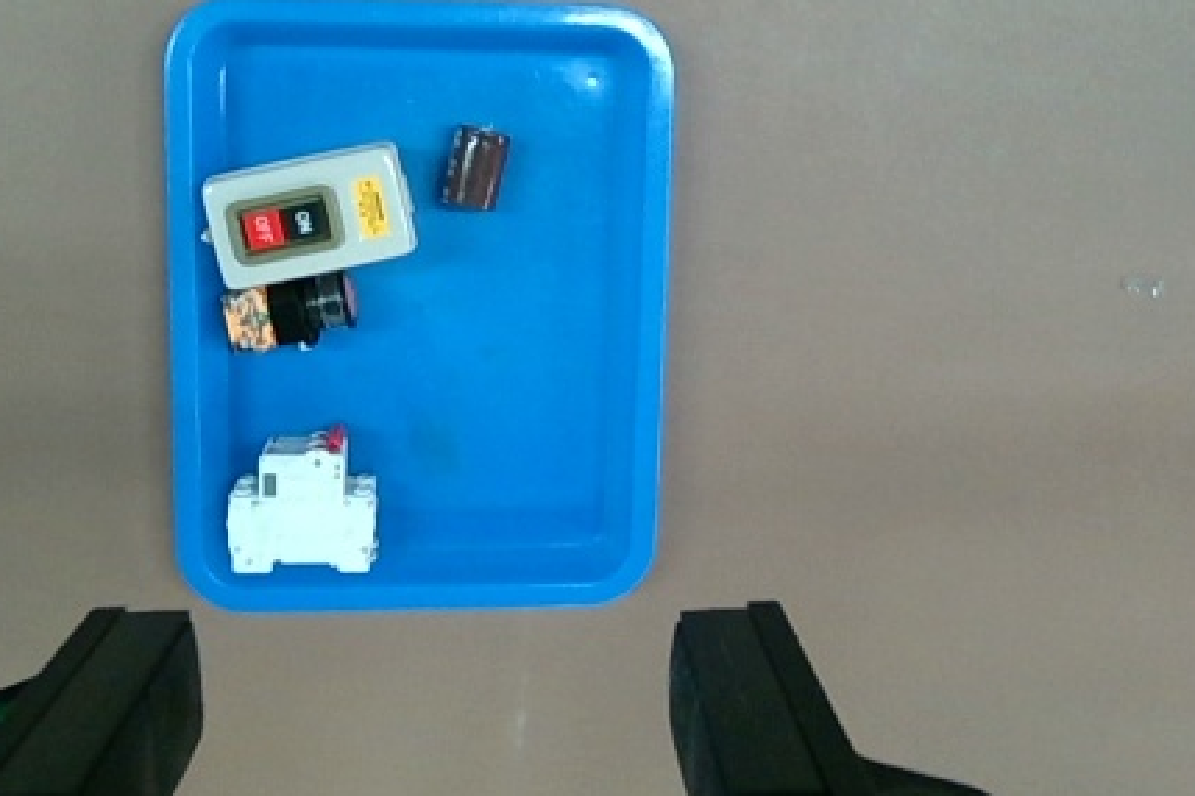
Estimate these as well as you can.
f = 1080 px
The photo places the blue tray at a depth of 614 millimetres.
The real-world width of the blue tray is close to 262 millimetres.
